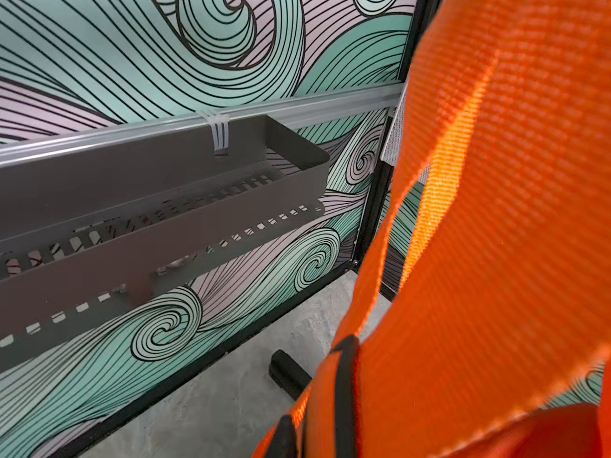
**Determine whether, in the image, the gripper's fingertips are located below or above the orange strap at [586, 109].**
below

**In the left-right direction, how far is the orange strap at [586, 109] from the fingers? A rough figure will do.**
right: 4 cm

